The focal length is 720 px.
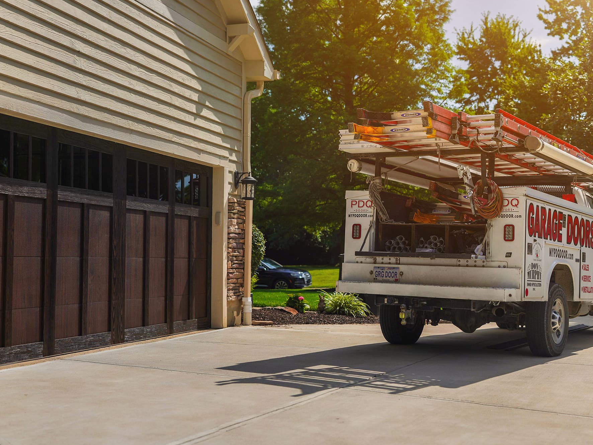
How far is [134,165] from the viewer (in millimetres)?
10054

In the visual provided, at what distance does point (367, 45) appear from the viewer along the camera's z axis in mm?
25367

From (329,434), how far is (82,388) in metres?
2.70

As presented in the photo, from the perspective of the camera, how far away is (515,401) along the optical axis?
6394 mm

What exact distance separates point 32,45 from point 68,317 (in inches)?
126

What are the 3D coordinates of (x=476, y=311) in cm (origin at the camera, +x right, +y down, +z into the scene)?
(225, 112, 911)

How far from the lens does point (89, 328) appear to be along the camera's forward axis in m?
9.07

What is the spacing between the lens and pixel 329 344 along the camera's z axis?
10.4 metres

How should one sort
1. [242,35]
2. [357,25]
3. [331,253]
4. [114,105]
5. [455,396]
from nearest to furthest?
[455,396] → [114,105] → [242,35] → [357,25] → [331,253]

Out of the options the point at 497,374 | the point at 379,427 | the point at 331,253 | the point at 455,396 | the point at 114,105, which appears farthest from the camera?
the point at 331,253

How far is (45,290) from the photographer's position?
323 inches

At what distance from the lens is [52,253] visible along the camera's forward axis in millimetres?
8284

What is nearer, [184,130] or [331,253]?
[184,130]

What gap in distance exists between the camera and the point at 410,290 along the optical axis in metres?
8.77

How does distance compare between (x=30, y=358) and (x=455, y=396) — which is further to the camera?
(x=30, y=358)

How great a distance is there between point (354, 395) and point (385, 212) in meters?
3.36

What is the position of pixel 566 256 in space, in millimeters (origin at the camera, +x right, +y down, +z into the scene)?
(3527, 447, 9546)

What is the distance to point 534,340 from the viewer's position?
9128 mm

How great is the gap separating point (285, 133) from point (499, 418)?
21175 mm

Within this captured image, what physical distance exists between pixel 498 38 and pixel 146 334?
2816 centimetres

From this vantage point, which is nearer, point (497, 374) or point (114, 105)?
point (497, 374)

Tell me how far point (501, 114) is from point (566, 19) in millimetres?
23431

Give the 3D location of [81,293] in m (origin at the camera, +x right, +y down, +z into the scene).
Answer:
(-2.66, 0.88, 8.86)
